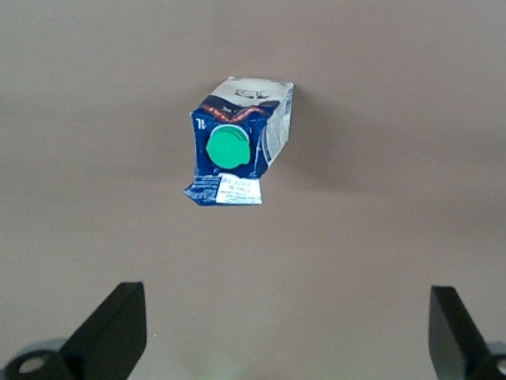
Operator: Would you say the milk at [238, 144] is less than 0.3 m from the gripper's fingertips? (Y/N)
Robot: Y.
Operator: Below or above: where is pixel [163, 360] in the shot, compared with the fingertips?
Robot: Below.
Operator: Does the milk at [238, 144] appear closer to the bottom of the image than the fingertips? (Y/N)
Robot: N.
